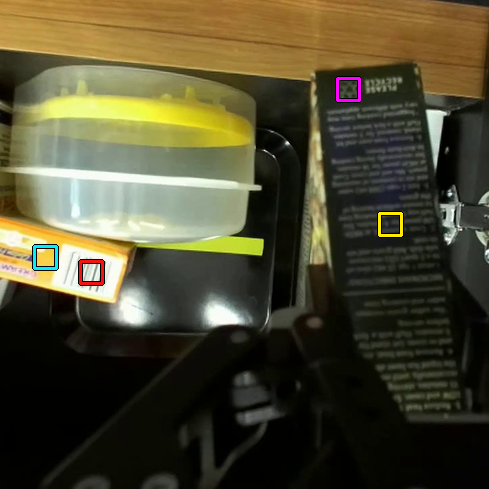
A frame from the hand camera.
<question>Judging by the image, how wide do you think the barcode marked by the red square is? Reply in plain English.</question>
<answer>2.9 cm or so.</answer>
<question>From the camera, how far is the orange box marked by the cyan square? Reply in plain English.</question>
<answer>33.9 cm.</answer>
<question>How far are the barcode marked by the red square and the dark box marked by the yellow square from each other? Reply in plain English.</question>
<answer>~26.8 cm</answer>
